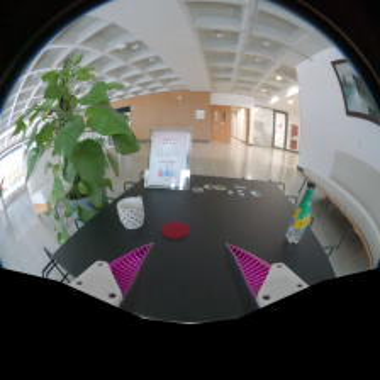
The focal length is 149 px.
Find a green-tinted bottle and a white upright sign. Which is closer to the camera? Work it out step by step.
Green-tinted bottle: at (301, 214), depth: about 34.4 cm
White upright sign: at (168, 160), depth: about 77.6 cm
Compare the depths: 34.4 < 77.6
Closer to the camera: green-tinted bottle
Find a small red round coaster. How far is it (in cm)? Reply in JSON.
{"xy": [175, 229], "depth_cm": 47.0}
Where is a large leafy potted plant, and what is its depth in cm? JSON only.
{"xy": [77, 136], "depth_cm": 38.8}
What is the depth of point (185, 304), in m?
0.232
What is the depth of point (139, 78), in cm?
454.2
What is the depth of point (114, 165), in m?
0.863
